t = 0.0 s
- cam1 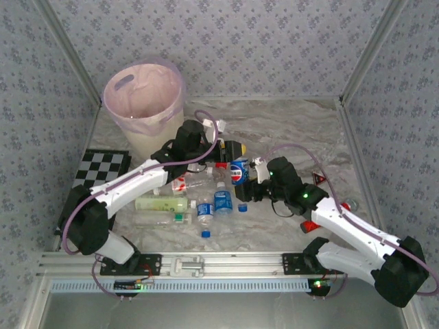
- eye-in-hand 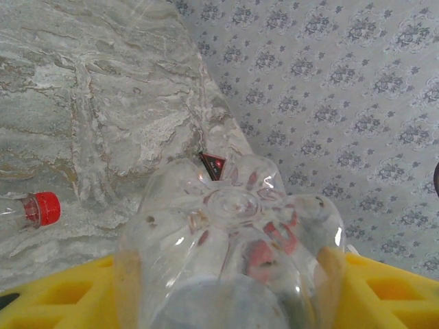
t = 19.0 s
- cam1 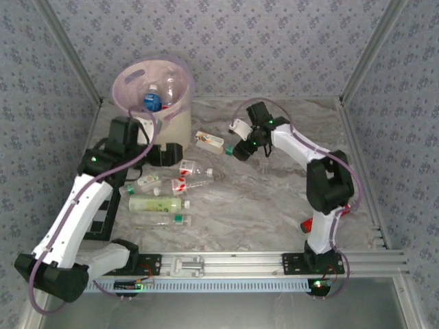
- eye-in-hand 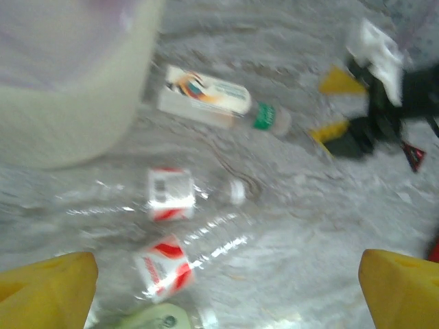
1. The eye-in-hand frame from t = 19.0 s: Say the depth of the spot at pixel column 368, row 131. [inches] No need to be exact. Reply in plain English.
It's roughly 11 inches from the lens.
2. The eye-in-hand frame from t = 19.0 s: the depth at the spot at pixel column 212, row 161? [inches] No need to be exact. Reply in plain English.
About 16 inches from the camera.
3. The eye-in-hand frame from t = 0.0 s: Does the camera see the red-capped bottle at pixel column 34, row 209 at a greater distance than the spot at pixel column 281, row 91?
No
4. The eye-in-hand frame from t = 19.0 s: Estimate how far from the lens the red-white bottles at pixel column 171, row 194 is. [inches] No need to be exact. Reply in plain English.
Approximately 12 inches.
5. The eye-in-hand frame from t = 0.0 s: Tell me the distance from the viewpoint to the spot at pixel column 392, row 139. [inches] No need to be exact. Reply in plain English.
22 inches from the camera.
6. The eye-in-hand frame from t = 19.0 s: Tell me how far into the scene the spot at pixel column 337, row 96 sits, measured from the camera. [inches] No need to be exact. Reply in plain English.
It's about 21 inches away.
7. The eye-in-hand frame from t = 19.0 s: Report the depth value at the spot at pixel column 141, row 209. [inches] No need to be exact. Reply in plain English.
It's about 14 inches away.
